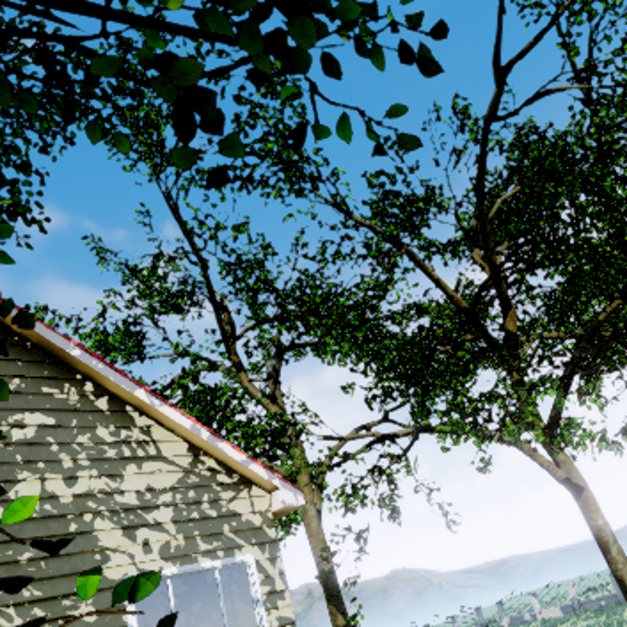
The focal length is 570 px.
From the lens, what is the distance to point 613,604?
3514 centimetres

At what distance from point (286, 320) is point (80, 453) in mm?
24555

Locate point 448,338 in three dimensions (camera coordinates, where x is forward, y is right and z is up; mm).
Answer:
(23186, 5629, -1153)

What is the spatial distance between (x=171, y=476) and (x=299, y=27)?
7971mm

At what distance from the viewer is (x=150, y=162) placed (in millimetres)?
27182

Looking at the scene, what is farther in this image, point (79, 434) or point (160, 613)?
point (79, 434)

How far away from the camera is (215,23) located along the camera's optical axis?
199 cm

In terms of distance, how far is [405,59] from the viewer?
2.50 m

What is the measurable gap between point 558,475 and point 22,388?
16020 millimetres

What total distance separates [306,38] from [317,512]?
29705 millimetres

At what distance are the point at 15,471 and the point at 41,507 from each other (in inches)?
22.3

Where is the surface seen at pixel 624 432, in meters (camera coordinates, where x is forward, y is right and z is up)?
(28.35, 16.39, -6.35)

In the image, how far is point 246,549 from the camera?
27.9ft

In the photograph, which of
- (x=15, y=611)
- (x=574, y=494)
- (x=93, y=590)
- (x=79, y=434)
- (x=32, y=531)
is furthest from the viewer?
(x=574, y=494)

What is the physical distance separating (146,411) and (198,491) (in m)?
1.46

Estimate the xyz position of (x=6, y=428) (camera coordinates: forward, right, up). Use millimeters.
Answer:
(7585, -3994, -1564)

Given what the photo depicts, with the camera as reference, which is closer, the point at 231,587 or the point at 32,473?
the point at 32,473

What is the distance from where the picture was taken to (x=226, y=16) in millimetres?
1987

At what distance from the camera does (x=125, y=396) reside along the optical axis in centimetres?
871

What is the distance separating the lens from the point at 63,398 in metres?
8.24

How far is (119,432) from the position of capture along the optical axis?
8.43 metres

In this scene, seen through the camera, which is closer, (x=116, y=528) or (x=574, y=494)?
(x=116, y=528)

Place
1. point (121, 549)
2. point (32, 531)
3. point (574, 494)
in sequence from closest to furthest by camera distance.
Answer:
point (32, 531)
point (121, 549)
point (574, 494)
